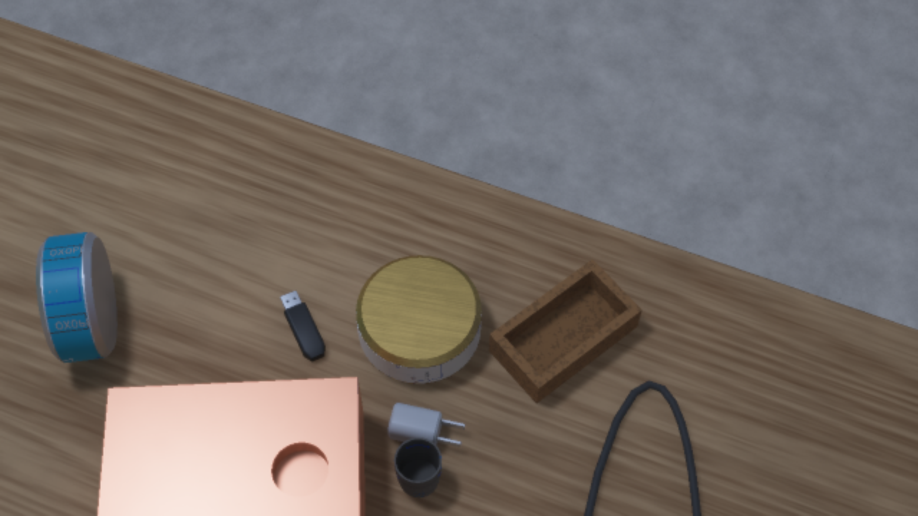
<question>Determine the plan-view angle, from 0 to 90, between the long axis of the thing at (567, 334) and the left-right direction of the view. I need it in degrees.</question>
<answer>39°</answer>
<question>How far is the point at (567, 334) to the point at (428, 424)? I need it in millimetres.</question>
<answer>121 mm</answer>
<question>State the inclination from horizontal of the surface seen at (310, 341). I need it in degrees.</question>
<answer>2°</answer>
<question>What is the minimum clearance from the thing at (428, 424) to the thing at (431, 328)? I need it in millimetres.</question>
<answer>20 mm</answer>
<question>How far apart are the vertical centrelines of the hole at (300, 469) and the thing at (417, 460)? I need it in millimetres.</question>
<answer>73 mm</answer>
